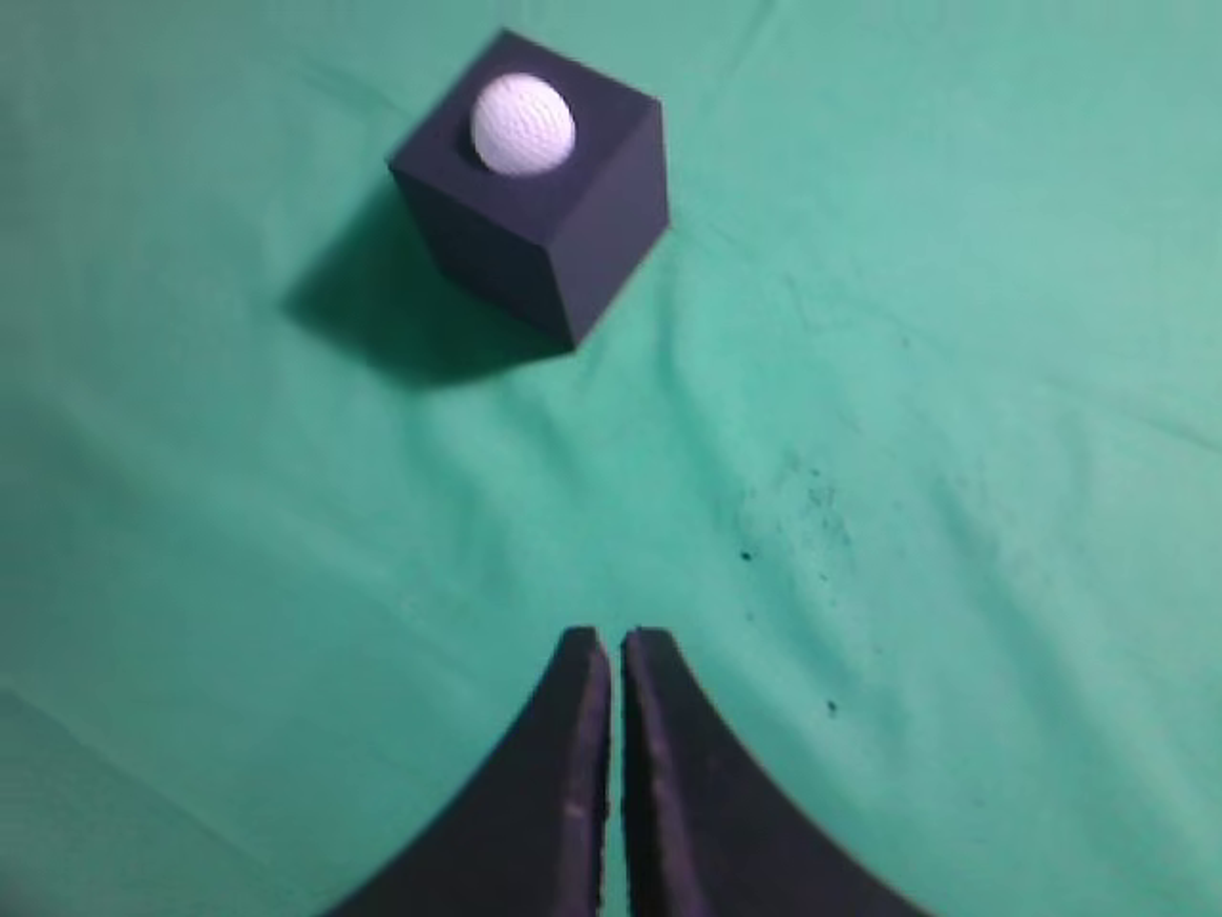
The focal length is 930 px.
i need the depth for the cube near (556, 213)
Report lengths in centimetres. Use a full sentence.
Along the camera's viewing axis, the cube near (556, 213) is 36.0 centimetres out.

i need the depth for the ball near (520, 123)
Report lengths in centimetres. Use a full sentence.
Along the camera's viewing axis, the ball near (520, 123) is 36.1 centimetres out.

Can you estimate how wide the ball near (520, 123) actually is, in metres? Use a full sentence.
The ball near (520, 123) is roughly 0.040 metres across.

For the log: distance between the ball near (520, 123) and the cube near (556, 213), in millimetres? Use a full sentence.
In the real scene, the ball near (520, 123) and the cube near (556, 213) are separated by 37 millimetres, point to point.

